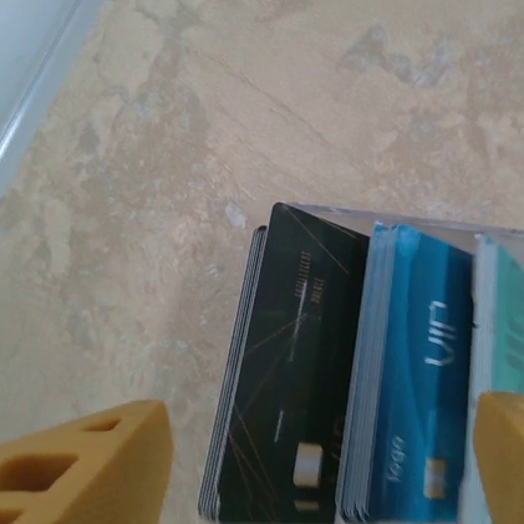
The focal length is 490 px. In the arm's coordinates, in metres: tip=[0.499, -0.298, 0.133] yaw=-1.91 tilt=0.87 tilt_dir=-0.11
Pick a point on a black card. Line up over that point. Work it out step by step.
Black card: at (278, 478)
Where the gripper would land: (364, 422)
Gap right in the image: about -0.024 m
Gap up in the image: about -0.015 m
Image right, in the arm's axes = (cos(yaw), sin(yaw)) = (cos(-1.91), sin(-1.91)) = (-0.333, -0.943)
Image up, in the arm's axes = (-sin(yaw), cos(yaw)) = (0.943, -0.333)
Move = gap right * image right + gap up * image up = -0.024 * (-0.333, -0.943) + (-0.015) * (0.943, -0.333) = (-0.006, 0.028) m
Target = tip + move = (0.499, -0.298) + (-0.006, 0.028) = (0.493, -0.270) m
Length of the move = sqrt((-0.006)^2 + 0.028^2) = 0.029 m
Lined up already (within 0.02 m)? 0.029 >= 0.02, so no
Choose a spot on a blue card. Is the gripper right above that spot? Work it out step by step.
Blue card: at (422, 412)
Where the gripper would land: (364, 422)
Gap right in the image: about 0.016 m
Gap up in the image: about 0.003 m
Image right, in the arm's axes = (cos(yaw), sin(yaw)) = (cos(-1.91), sin(-1.91)) = (-0.333, -0.943)
Image up, in the arm's axes = (-sin(yaw), cos(yaw)) = (0.943, -0.333)
Move = gap right * image right + gap up * image up = 0.016 * (-0.333, -0.943) + 0.003 * (0.943, -0.333) = (-0.002, -0.016) m
Target = tip + move = (0.499, -0.298) + (-0.002, -0.016) = (0.497, -0.314) m
Length of the move = sqrt((-0.002)^2 + (-0.016)^2) = 0.016 m
Lined up (within 0.02 m)? 0.016 < 0.02, so yes
